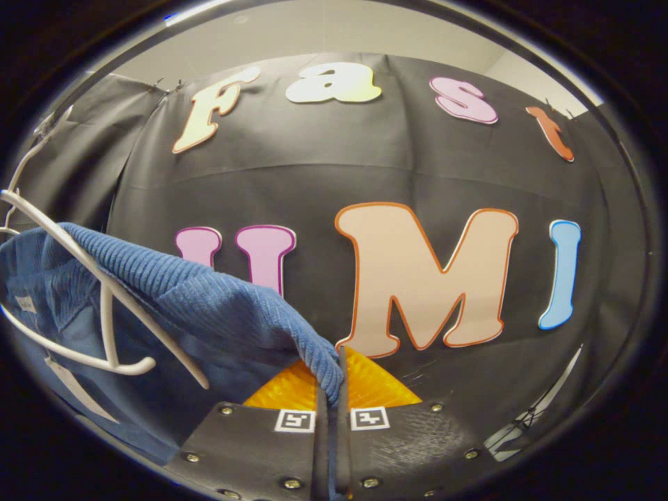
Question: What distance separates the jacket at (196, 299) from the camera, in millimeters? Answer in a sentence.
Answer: From the lens, the jacket at (196, 299) is about 94 millimeters away.

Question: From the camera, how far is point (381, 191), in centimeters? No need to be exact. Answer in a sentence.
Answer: Point (381, 191) appears at a camera distance of 35 centimeters.

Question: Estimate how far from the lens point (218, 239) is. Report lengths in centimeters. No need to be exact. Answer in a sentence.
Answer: The camera is separated from point (218, 239) by 39 centimeters.

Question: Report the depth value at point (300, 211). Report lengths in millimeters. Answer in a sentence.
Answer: The camera is separated from point (300, 211) by 365 millimeters.

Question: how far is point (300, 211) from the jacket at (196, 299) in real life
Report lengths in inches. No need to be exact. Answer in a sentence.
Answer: The straight-line distance between the jacket at (196, 299) and point (300, 211) is 11 inches.

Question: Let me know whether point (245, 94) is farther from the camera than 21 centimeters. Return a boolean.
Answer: true

